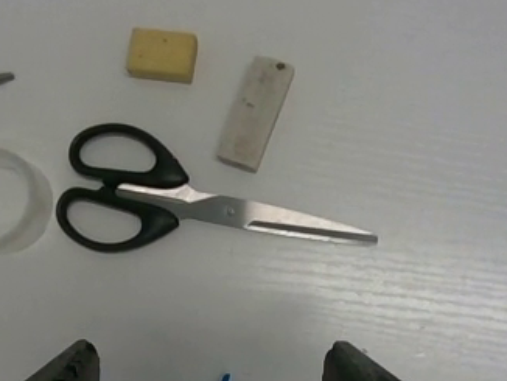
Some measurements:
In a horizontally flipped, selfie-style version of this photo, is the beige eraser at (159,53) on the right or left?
right
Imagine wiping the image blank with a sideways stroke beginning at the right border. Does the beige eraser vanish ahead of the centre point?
no
